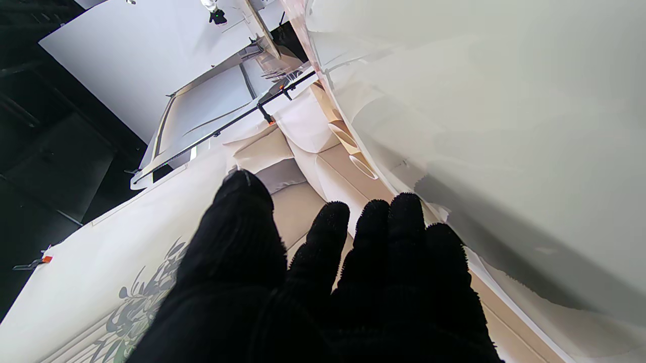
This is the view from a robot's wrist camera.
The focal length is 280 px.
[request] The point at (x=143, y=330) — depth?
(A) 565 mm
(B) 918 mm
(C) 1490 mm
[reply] A
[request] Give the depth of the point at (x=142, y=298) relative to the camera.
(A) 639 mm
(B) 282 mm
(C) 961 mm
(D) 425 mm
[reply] A
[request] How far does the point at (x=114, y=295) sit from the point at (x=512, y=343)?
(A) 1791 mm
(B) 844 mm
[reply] B
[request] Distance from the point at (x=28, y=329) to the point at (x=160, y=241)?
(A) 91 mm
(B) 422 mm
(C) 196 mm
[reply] B
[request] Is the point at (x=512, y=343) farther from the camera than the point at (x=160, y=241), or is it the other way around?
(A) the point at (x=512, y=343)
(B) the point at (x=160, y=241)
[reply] B
